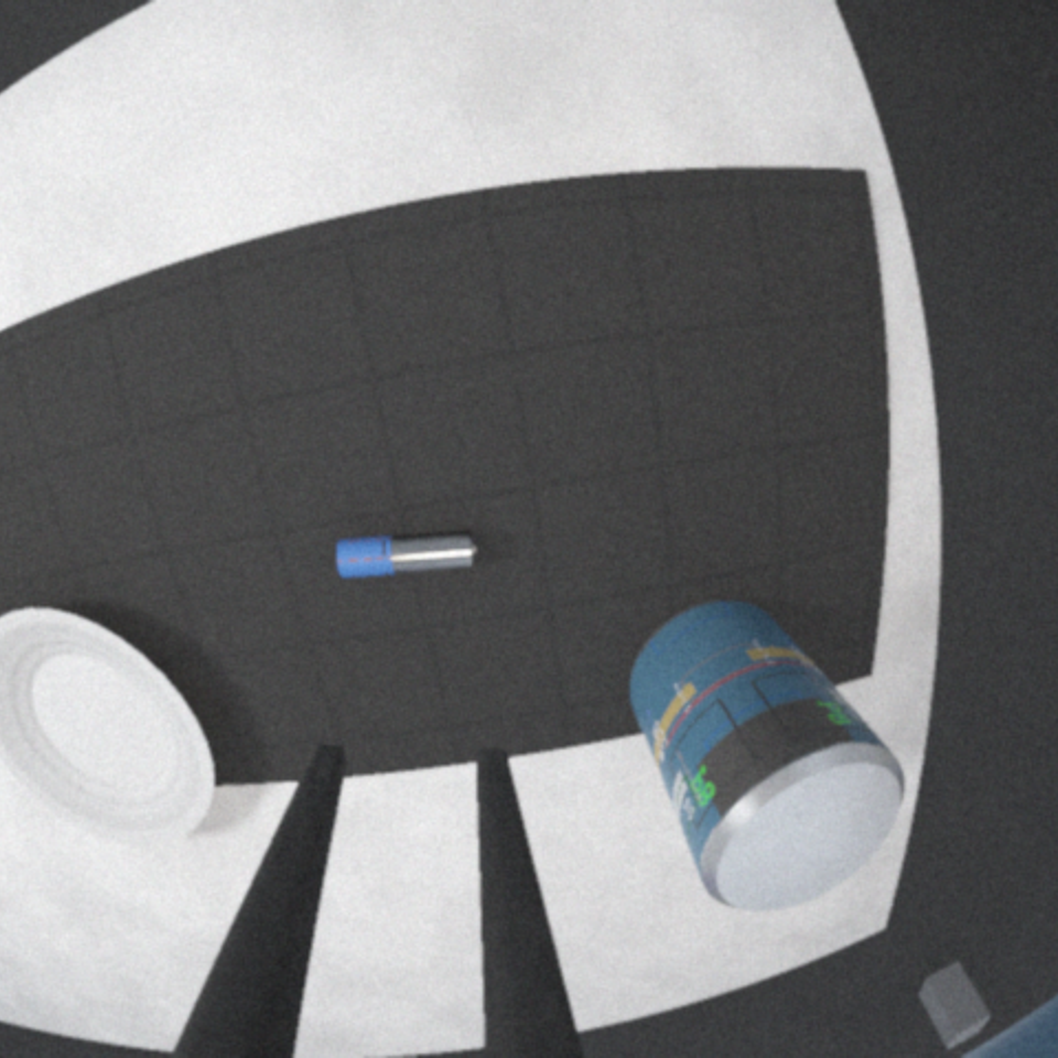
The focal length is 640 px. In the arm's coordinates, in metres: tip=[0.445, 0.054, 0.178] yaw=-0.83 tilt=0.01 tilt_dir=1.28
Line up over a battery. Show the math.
Battery: pixel (406, 554)
Going straight down, the gripper lands at: (431, 567)
Offset right in the image ~ -0.009 m
Offset up in the image ~ 0.005 m
Image right, in the arm's axes = (cos(yaw), sin(yaw)) = (cos(-0.83), sin(-0.83)) = (0.675, -0.738)
Image up, in the arm's axes = (-sin(yaw), cos(yaw)) = (0.738, 0.675)
Move = offset right * image right + offset up * image up = -0.009 * (0.675, -0.738) + 0.005 * (0.738, 0.675) = (-0.002, 0.010) m
Goal = tip + move = (0.445, 0.054) + (-0.002, 0.010) = (0.443, 0.064) m
Distance to move = sqrt((-0.002)**2 + 0.010**2) = 0.010 m
Lined up before the move (within 0.02 m)? 0.010 < 0.02, so yes
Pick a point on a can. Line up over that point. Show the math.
Can: pixel (761, 759)
Going straight down, the gripper lands at: (431, 567)
Offset right in the image ~ 0.097 m
Offset up in the image ~ -0.027 m
Image right, in the arm's axes = (cos(yaw), sin(yaw)) = (cos(-0.83), sin(-0.83)) = (0.675, -0.738)
Image up, in the arm's axes = (-sin(yaw), cos(yaw)) = (0.738, 0.675)
Move = offset right * image right + offset up * image up = 0.097 * (0.675, -0.738) + (-0.027) * (0.738, 0.675) = (0.046, -0.090) m
Goal = tip + move = (0.445, 0.054) + (0.046, -0.090) = (0.491, -0.036) m
Distance to move = sqrt(0.046**2 + (-0.090)**2) = 0.101 m
Lined up before the move (within 0.02 m)? 0.101 >= 0.02, so no
